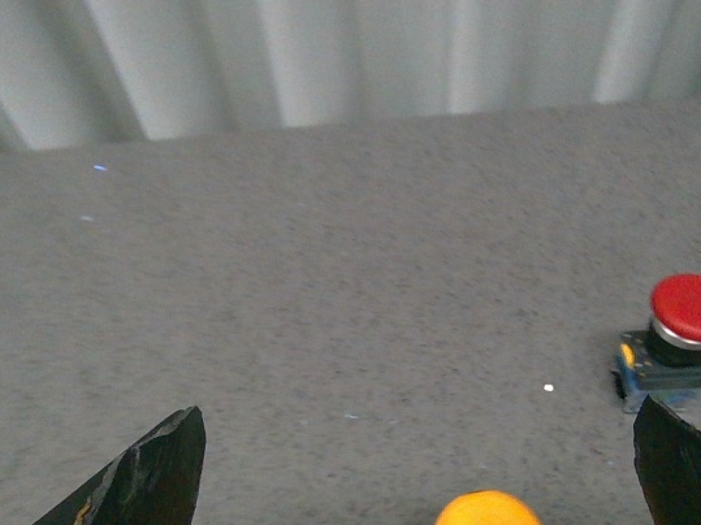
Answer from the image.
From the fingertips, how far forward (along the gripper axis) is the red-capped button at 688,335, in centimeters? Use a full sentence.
Ignoring sideways offset, the red-capped button at 688,335 is ahead of the fingertips along the approach axis by 11.4 cm.
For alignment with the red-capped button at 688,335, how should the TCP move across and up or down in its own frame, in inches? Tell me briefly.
Go 5.3 in right and 2.1 in down.
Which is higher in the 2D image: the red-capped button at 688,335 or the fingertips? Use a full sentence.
The red-capped button at 688,335 is higher in the 2D image.
